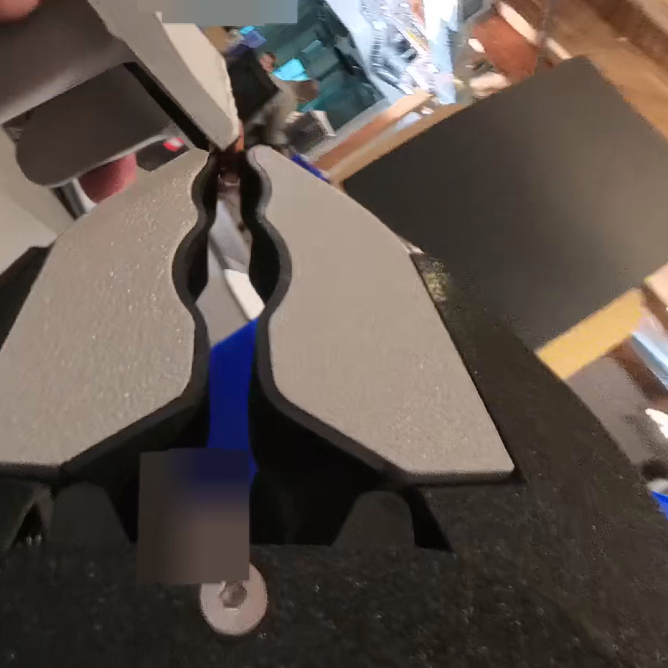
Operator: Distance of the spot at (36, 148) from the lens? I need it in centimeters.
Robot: 15.6cm
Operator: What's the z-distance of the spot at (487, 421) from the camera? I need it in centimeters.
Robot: 7.9cm
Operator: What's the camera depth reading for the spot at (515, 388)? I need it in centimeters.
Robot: 8.3cm
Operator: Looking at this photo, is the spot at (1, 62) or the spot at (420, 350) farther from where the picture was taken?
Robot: the spot at (1, 62)
